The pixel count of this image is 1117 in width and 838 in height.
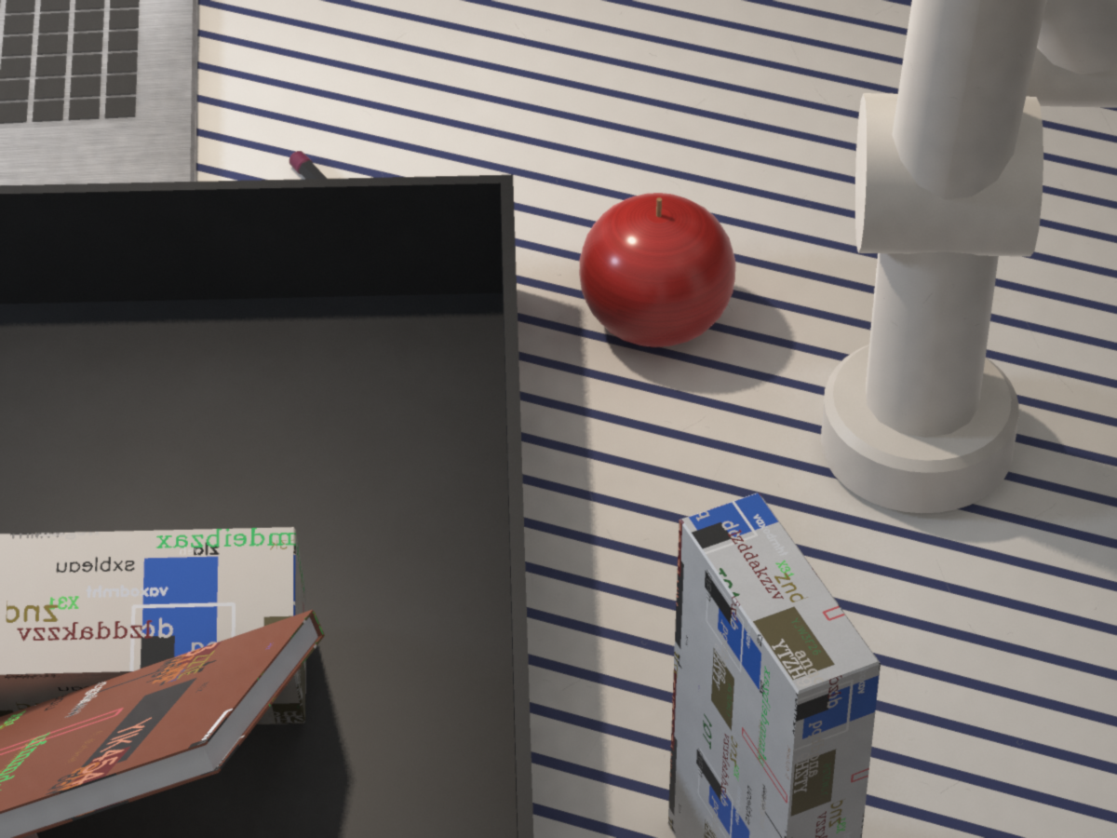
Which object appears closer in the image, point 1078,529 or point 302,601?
point 302,601

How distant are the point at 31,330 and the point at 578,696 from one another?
35.6cm

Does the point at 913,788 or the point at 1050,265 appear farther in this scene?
the point at 1050,265

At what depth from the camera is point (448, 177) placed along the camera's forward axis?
1.508 metres

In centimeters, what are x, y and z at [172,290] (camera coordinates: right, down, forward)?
(-19.2, -6.4, 154.8)

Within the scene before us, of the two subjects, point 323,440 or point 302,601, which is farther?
point 323,440

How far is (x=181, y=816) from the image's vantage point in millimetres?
1323

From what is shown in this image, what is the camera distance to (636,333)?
4.925 ft

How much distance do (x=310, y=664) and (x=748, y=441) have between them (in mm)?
246

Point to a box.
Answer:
(764, 687)

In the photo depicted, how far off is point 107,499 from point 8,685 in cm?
16.8

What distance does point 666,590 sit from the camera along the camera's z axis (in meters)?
1.418

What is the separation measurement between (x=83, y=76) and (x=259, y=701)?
22.47 inches

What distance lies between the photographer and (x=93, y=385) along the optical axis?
1510 millimetres

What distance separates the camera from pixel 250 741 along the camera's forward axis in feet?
4.436

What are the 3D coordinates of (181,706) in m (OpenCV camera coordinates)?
(-0.145, 0.111, 1.198)

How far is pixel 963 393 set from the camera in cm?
142.6

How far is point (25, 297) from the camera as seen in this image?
5.079 ft
